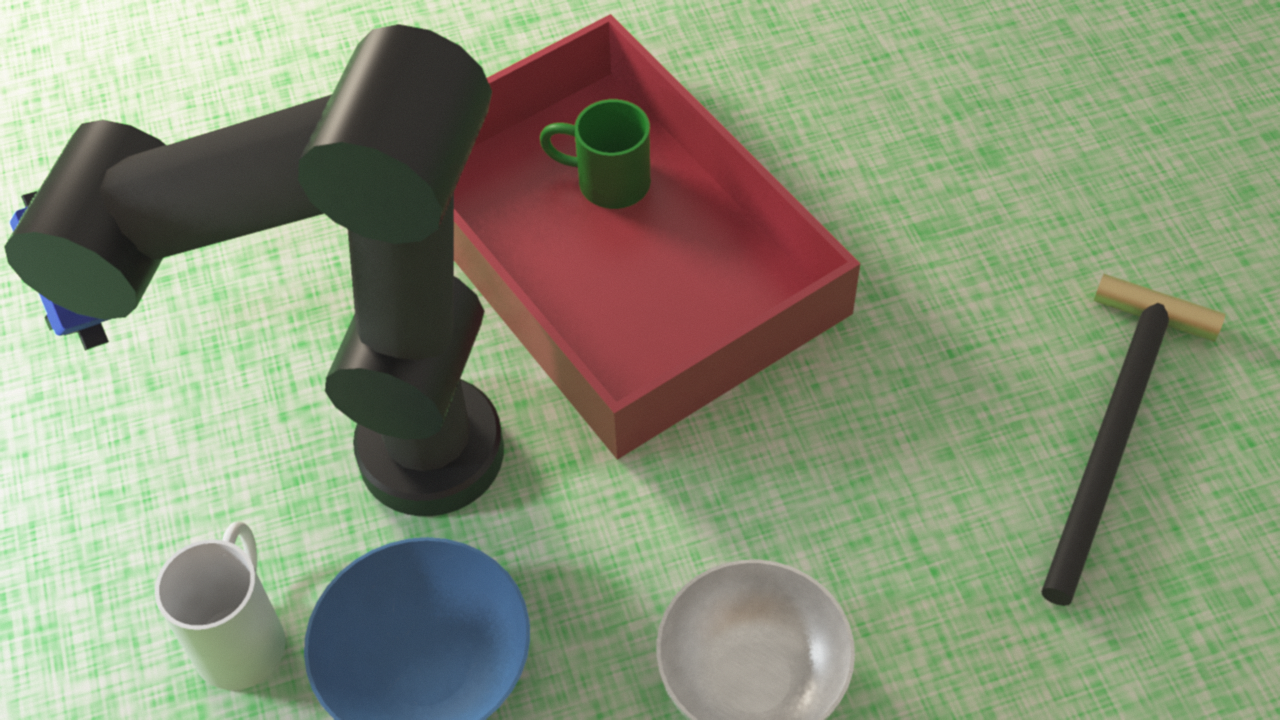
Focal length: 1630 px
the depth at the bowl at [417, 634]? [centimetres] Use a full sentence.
Seen from the camera, the bowl at [417, 634] lies at a depth of 130 centimetres.

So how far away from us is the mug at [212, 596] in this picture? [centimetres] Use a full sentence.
Along the camera's viewing axis, the mug at [212, 596] is 129 centimetres out.

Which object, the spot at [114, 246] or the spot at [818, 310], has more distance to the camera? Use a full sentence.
Between the spot at [114, 246] and the spot at [818, 310], the object deeper in the scene is the spot at [818, 310].

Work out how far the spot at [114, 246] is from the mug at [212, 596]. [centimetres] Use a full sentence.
Going straight from the spot at [114, 246] to the mug at [212, 596] covers 33 centimetres.

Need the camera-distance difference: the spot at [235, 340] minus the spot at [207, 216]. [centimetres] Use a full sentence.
Measured from the camera, the spot at [235, 340] sits behind the spot at [207, 216] by 39 centimetres.

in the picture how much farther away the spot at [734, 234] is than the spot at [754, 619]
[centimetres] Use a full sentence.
The depth of the spot at [734, 234] exceeds that of the spot at [754, 619] by 23 centimetres.

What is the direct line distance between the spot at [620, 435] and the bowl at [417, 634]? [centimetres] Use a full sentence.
Measured point to point, the spot at [620, 435] and the bowl at [417, 634] are 23 centimetres apart.

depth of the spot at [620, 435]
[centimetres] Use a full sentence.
The camera's distance to the spot at [620, 435] comes out to 136 centimetres.

